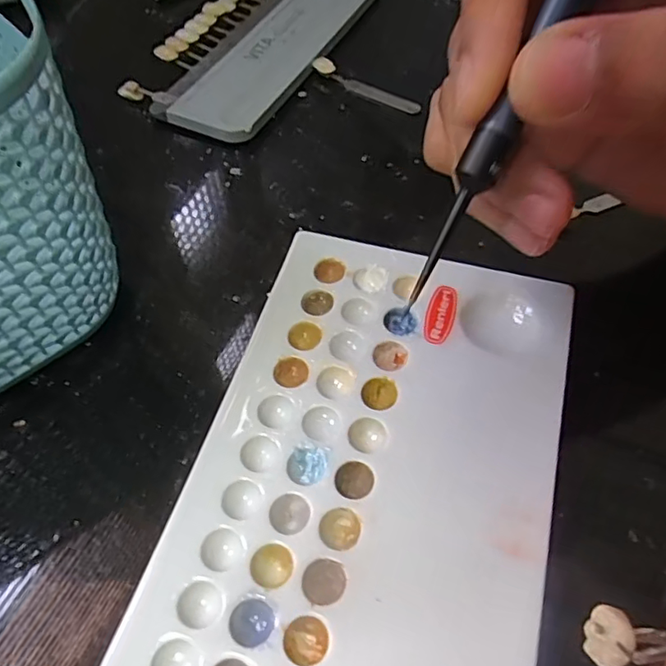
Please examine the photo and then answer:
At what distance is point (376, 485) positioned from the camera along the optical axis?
0.457ft

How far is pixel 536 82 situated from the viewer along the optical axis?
0.358ft

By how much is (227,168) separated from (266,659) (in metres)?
0.19

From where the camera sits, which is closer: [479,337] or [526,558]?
[526,558]

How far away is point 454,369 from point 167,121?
0.17m

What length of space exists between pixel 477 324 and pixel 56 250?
0.12 metres

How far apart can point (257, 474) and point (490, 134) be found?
0.10m

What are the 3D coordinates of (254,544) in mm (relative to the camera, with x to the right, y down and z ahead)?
(-20, 53, 130)

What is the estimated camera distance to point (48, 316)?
157mm

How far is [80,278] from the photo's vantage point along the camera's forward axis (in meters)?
0.16

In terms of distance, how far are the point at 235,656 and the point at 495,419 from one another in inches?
3.61

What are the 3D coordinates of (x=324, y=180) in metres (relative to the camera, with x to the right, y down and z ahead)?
(-0.003, -0.060, 0.232)

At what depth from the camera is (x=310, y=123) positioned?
25.5cm

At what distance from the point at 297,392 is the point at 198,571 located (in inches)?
2.19

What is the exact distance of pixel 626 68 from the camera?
104mm

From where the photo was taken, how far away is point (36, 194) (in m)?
0.14

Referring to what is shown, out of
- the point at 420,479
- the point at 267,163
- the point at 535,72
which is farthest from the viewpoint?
the point at 267,163

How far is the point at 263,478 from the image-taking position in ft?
0.46

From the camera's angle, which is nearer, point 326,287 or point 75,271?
point 75,271

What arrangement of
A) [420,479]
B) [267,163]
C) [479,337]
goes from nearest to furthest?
[420,479], [479,337], [267,163]

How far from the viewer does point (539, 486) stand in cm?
13.9

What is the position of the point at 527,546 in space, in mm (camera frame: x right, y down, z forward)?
(48, 53, 128)

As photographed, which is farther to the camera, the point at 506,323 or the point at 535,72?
the point at 506,323
